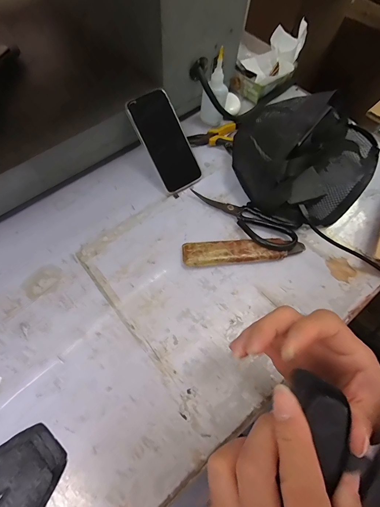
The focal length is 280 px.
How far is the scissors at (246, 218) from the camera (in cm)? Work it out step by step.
Edge pixels: (191, 191), (296, 235)
Physical size across the line of sight ≈ 18.9 cm
Size in pixels = √((296 − 191)² + (235 − 191)²) = 114 px
Distance from the camera = focal length × physical size / size in pixels = 280 × 18.9 / 114 = 46.4 cm
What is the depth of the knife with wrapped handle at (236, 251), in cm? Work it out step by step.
Edge pixels: (182, 255), (305, 248)
Physical size across the line of sight ≈ 19.3 cm
Size in pixels = √((305 − 182)² + (255 − 248)²) = 123 px
Distance from the camera = focal length × physical size / size in pixels = 280 × 19.3 / 123 = 43.9 cm
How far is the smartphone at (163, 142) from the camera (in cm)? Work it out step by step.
Edge pixels: (142, 95), (187, 188)
Physical size across the line of sight ≈ 17.7 cm
Size in pixels = √((187 − 142)² + (188 − 95)²) = 103 px
Distance from the camera = focal length × physical size / size in pixels = 280 × 17.7 / 103 = 48.1 cm
